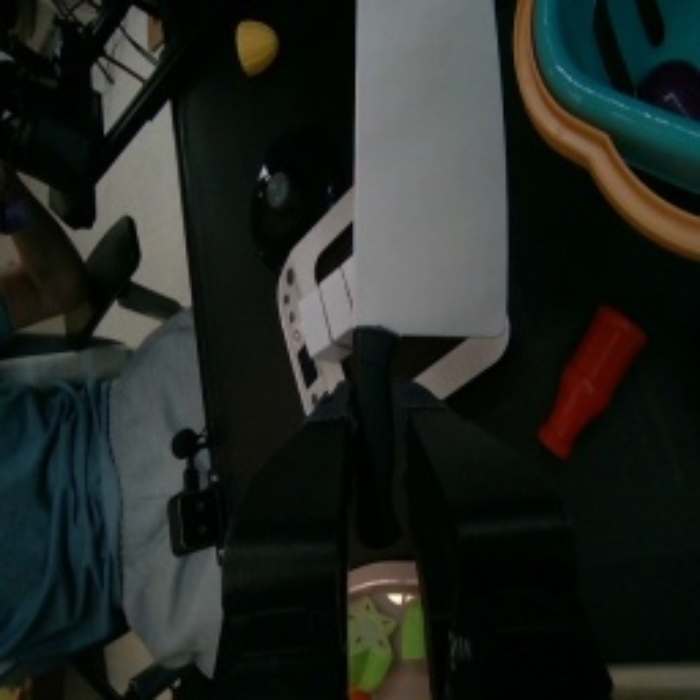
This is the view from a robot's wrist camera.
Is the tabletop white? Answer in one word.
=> No
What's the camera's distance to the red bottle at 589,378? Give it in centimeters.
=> It's roughly 25.1cm from the lens.
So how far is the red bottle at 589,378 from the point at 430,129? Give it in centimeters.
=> Straight line: 18.6cm.
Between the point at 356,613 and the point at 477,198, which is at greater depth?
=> The point at 356,613 sits farther back.
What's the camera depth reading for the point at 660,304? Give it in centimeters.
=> I'd estimate 25.2cm.
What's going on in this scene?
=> A black gripper is holding a cleaver-like knife by its dark handle above a black table. Around it are a red bottle-shaped object, a small yellow item, a white-framed device and a teal container with an orange rim. Someone in a blue top and grey bottoms is at the left side of the table.
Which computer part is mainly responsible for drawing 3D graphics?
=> The graphics card (GPU)
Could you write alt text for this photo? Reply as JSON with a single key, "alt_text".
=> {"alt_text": "A black gripper holds a cleaver with a pale blade by its dark handle over a black table, with a red bottle-shaped object and a teal and orange container to the right."}
